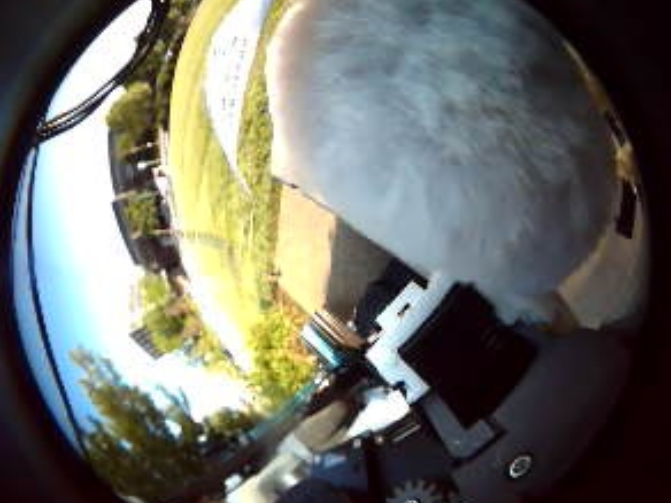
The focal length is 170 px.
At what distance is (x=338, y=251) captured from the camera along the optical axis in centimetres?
129.4

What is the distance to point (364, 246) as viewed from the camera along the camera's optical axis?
3.738ft

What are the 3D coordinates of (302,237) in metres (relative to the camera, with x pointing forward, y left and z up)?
(1.508, 0.290, 0.121)

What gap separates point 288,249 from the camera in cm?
172.0

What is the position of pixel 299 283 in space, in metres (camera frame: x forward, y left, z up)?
(1.822, 0.378, -0.344)

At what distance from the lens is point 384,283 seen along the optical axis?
666 millimetres

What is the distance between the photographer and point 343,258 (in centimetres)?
129.2

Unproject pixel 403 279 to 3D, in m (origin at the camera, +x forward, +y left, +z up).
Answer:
(0.611, -0.247, -0.100)

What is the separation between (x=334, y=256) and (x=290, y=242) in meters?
0.537

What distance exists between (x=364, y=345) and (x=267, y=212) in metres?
1.619

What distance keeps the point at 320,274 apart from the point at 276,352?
43.66 inches

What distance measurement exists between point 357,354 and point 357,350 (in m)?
0.011

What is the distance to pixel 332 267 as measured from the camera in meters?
1.407

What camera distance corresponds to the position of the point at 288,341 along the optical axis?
1884 mm

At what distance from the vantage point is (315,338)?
43.1cm

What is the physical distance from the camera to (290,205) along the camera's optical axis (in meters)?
1.448
